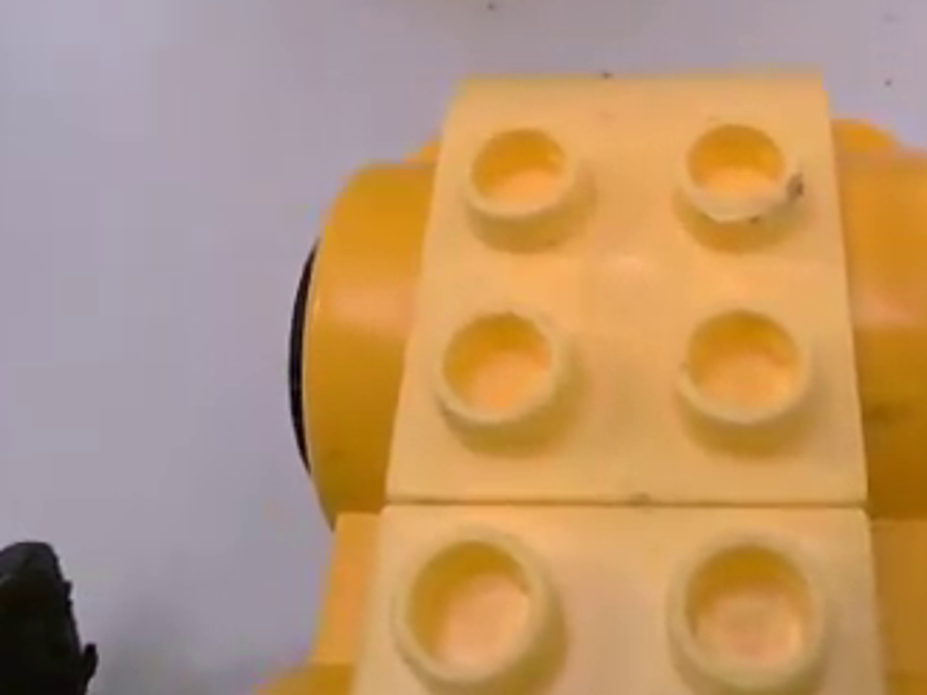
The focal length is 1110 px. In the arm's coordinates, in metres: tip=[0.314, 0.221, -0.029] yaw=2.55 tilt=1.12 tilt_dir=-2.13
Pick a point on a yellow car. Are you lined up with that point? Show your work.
Yellow car: at (640, 450)
Where the gripper would land if lowered straight down: (608, 600)
Error right in the image ≈ 0.004 m
Error up in the image ≈ 0.001 m
Image right, in the arm's axes = (cos(yaw), sin(yaw)) = (cos(2.55), sin(2.55)) = (-0.830, 0.558)
Image up, in the arm's axes = (-sin(yaw), cos(yaw)) = (-0.558, -0.830)
Move = error right × image right + error up × image up = 0.004 × (-0.830, 0.558) + 0.001 × (-0.558, -0.830) = (-0.004, 0.001) m
New position = tip + move = (0.314, 0.221) + (-0.004, 0.001) = (0.310, 0.222) m
Distance to move = √((-0.004)² + 0.001²) = 0.004 m
Lined up (within 0.02 m)? 0.004 < 0.02, so yes
